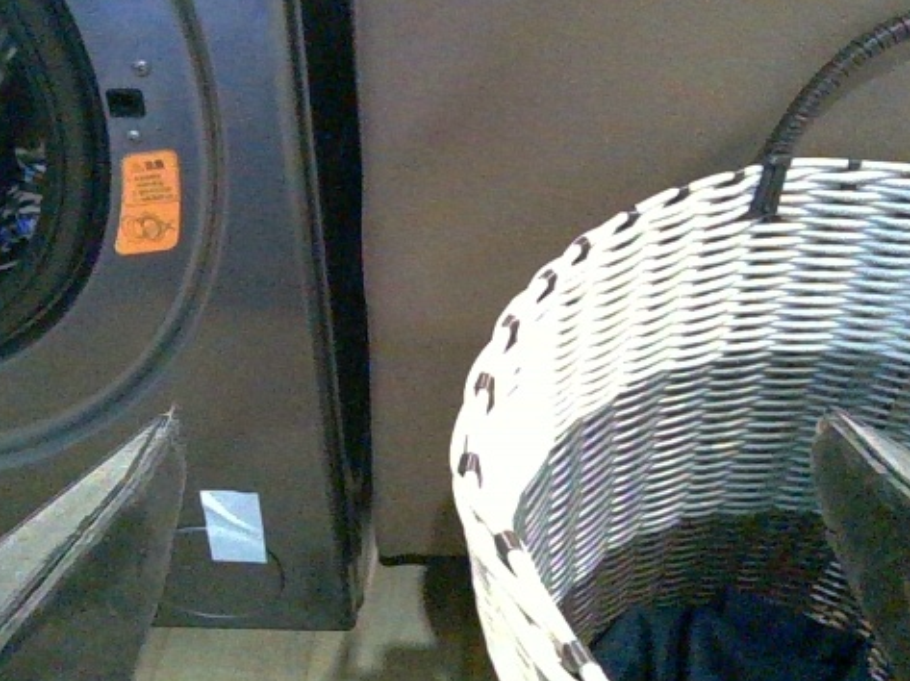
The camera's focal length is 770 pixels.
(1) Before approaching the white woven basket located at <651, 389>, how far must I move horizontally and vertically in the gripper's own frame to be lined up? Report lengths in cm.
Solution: Right: 12.2cm / down: 20.9cm.
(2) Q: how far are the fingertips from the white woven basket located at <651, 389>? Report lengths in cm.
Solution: 35.6cm.
